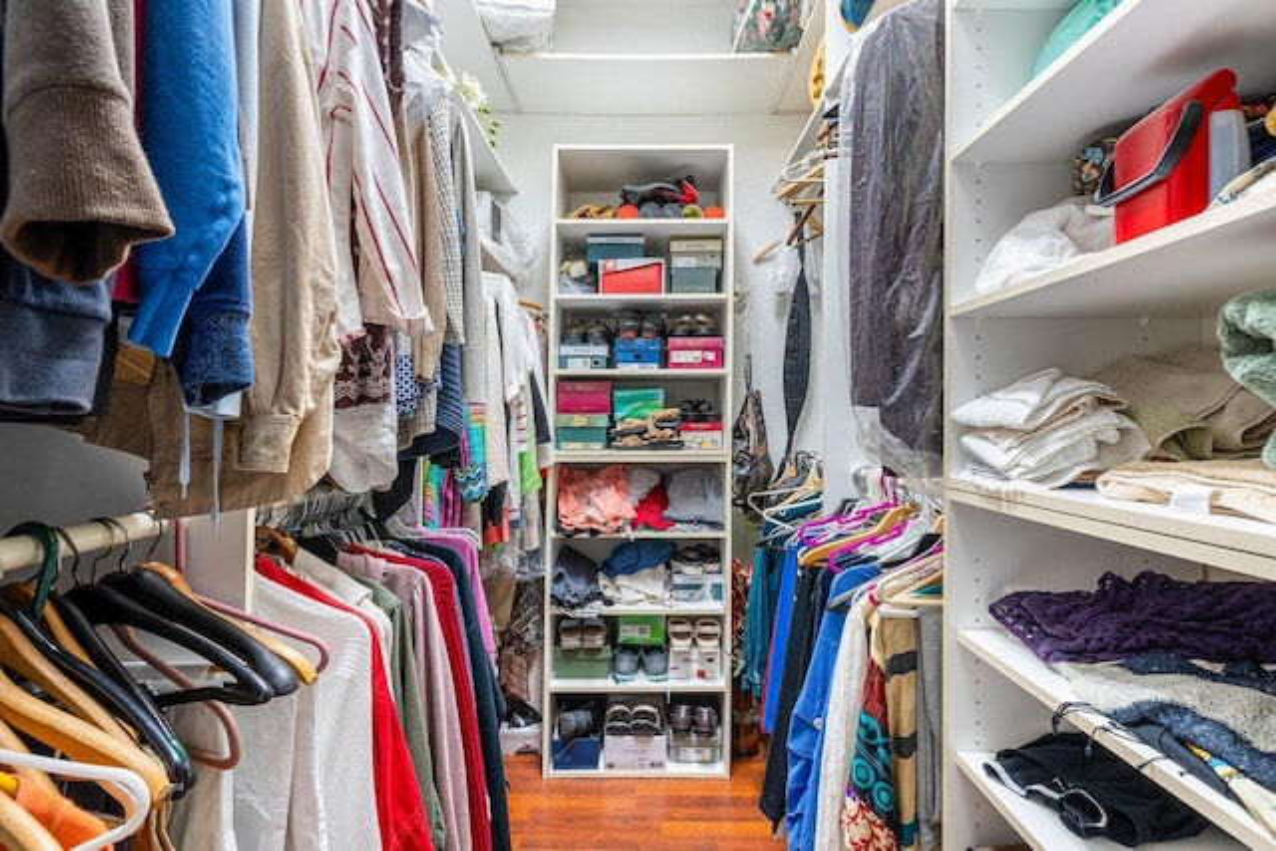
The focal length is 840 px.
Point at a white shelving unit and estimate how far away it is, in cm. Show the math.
Location: (680, 385)
Edges: (638, 146), (644, 774)
Span in the image = sqrt((644 - 638)**2 + (774 - 146)**2) = 628 px
Real span ~ 234.0 cm
Depth = focal length * real span / span in the image = 840 * 234.0 / 628 = 313.0 cm
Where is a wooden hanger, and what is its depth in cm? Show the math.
Location: (248, 626)
Edges: (142, 563), (323, 666)
Span in the image = sqrt((323 - 142)**2 + (666 - 563)**2) = 208 px
Real span ~ 25.2 cm
Depth = focal length * real span / span in the image = 840 * 25.2 / 208 = 101.8 cm
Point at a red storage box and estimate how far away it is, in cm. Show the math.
Location: (1167, 160)
Edges: (1115, 240), (1225, 68)
Span in the image = sqrt((1225 - 1115)**2 + (240 - 68)**2) = 204 px
Real span ~ 25.3 cm
Depth = focal length * real span / span in the image = 840 * 25.3 / 204 = 104.2 cm
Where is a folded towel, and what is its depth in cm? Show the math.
Location: (1035, 401)
Edges: (954, 415), (1115, 393)
Span in the image = sqrt((1115 - 954)**2 + (415 - 393)**2) = 162 px
Real span ~ 24.5 cm
Depth = focal length * real span / span in the image = 840 * 24.5 / 162 = 127.0 cm
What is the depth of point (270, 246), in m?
0.92
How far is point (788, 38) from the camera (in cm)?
277.6
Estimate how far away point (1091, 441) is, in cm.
123.7
